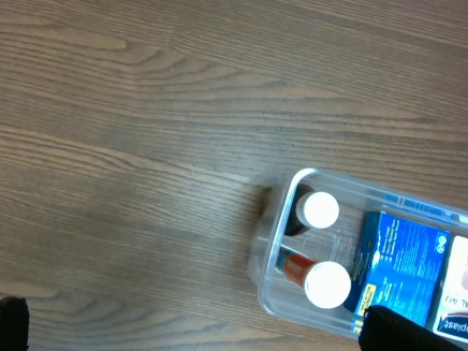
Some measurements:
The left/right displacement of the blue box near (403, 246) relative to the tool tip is 9 inches to the right.
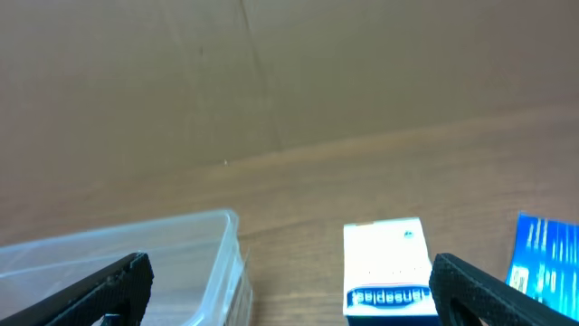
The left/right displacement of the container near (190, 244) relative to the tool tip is 4 inches to the left.
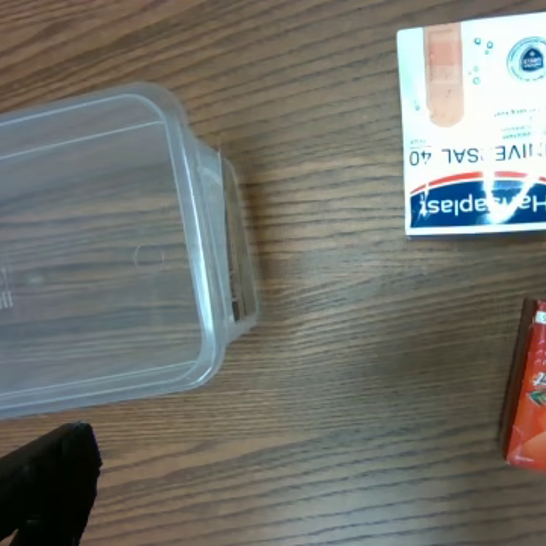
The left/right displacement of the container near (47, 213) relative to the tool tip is 7 inches to the left.
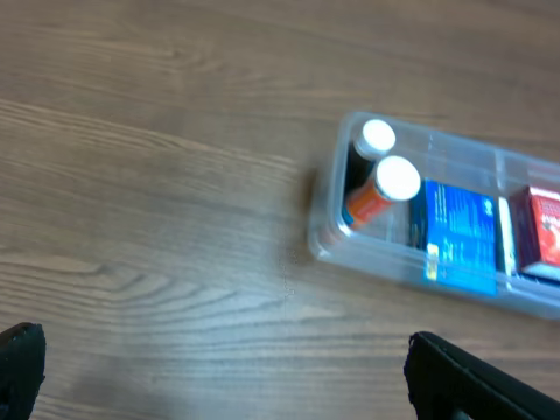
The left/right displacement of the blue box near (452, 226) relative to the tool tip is 10 inches to the right.
